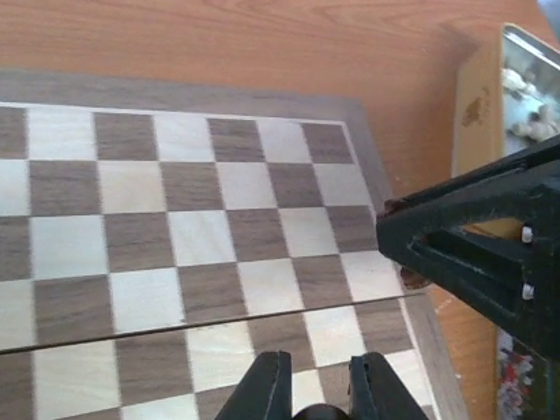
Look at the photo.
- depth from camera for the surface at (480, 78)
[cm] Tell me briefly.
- I'd estimate 43.0 cm.
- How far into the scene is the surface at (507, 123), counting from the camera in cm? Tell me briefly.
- The camera is 46.2 cm from the surface at (507, 123).
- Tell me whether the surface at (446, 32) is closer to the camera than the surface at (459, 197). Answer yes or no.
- no
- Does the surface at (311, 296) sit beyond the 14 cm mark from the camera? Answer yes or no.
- yes
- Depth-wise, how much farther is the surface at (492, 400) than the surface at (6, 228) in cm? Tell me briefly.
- About 8.8 cm.
